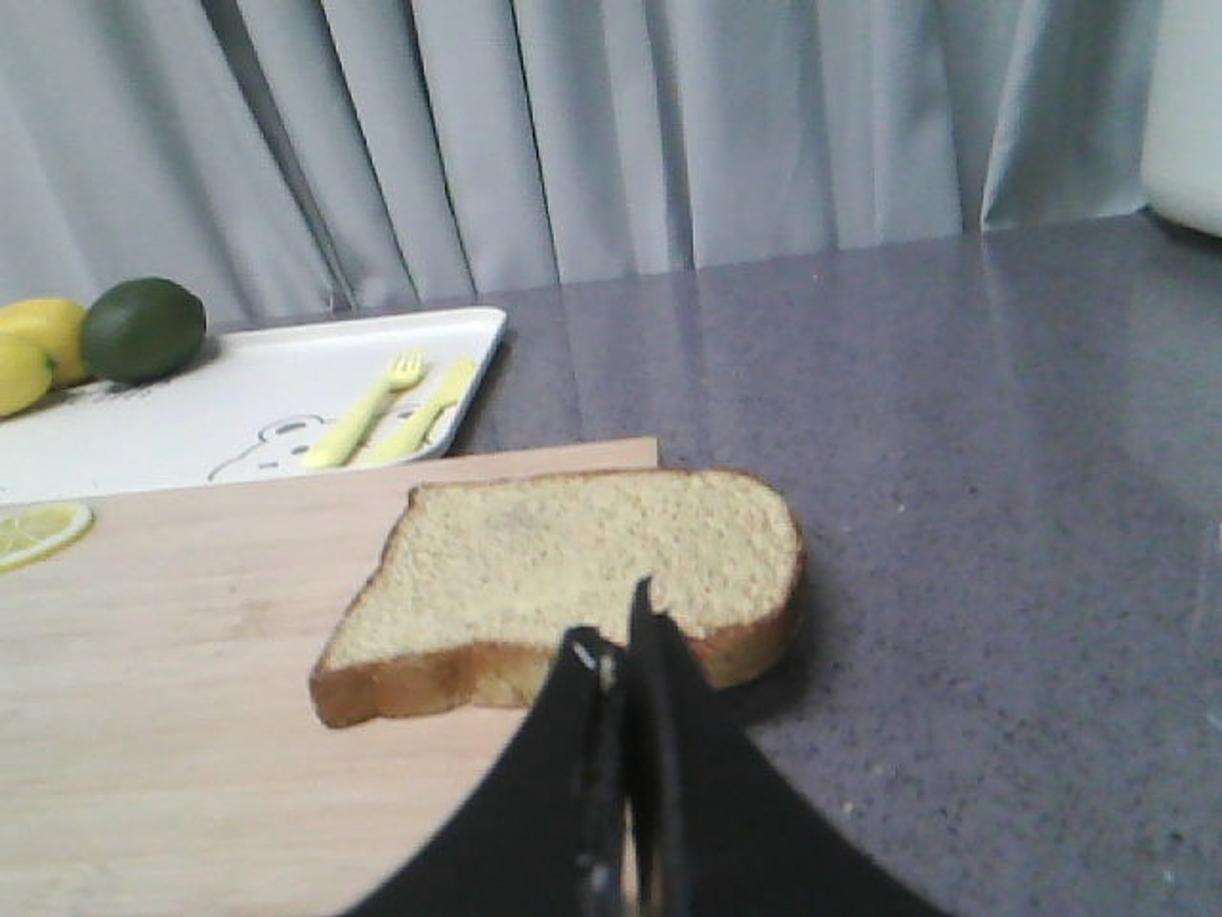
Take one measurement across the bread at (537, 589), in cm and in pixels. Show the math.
True span ≈ 14.1 cm
Edge pixels: (346, 610), (801, 562)
Span in pixels = √((801 − 346)² + (610 − 562)²) = 458 px
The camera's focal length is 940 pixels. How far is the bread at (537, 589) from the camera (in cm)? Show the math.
Distance = focal length × true span ÷ span in pixels = 940 × 14.1 ÷ 458 = 28.9 cm
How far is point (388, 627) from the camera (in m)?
0.279
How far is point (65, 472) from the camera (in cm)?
52.1
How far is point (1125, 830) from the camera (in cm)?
22.1
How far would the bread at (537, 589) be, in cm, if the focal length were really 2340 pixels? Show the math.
Distance = focal length × true span ÷ span in pixels = 2340 × 14.1 ÷ 458 = 72.0 cm
